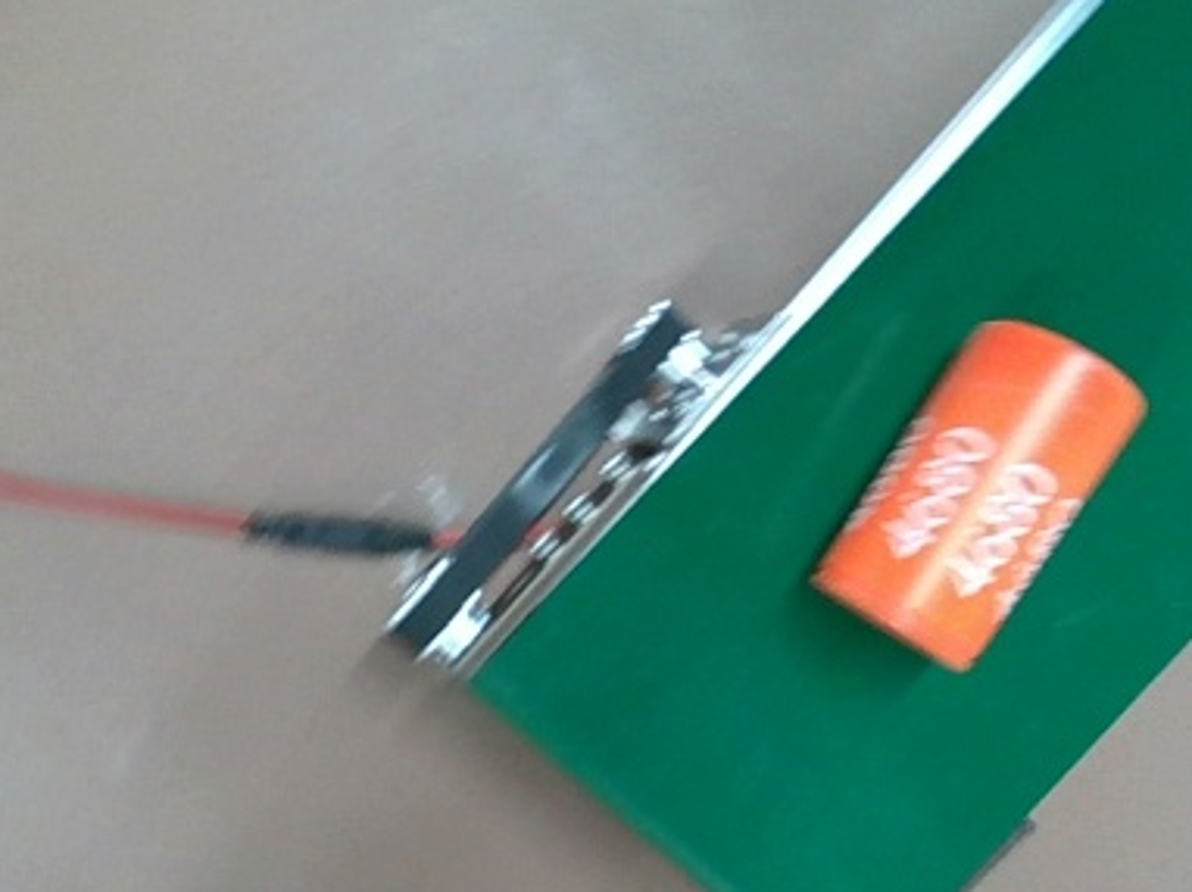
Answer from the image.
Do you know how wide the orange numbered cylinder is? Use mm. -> 47 mm
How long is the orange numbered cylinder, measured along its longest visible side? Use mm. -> 89 mm
